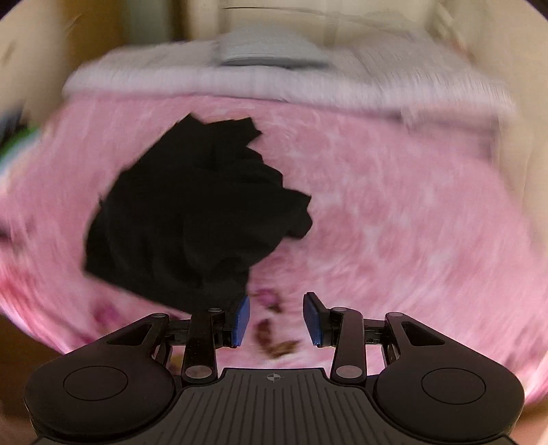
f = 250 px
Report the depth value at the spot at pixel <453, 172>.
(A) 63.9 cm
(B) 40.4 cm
(A)
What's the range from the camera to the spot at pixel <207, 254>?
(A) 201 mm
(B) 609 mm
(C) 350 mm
(C)
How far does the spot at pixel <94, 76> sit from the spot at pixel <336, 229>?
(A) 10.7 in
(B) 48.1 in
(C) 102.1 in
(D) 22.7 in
(B)
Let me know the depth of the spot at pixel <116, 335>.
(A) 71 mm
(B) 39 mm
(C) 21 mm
(A)
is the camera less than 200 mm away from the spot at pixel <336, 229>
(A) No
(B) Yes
(A)
